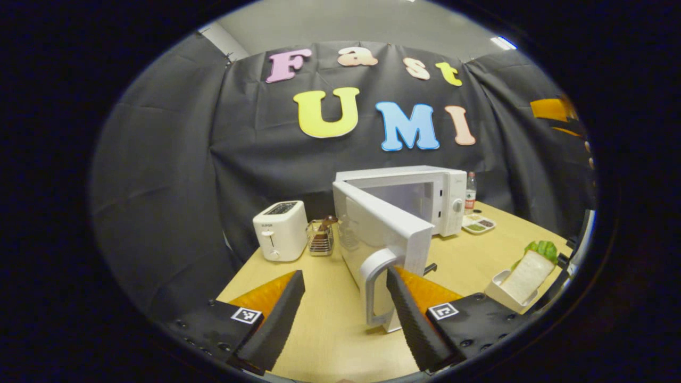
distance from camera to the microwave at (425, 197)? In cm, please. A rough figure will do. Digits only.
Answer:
55
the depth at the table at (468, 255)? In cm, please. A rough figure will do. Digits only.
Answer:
40
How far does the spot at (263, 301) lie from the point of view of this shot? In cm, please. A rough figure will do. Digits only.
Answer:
8
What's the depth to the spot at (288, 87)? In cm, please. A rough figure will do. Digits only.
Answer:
75
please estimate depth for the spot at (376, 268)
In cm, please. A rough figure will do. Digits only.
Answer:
15
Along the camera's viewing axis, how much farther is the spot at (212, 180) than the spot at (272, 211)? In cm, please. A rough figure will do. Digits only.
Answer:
14
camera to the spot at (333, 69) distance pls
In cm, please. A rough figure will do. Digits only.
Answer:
75
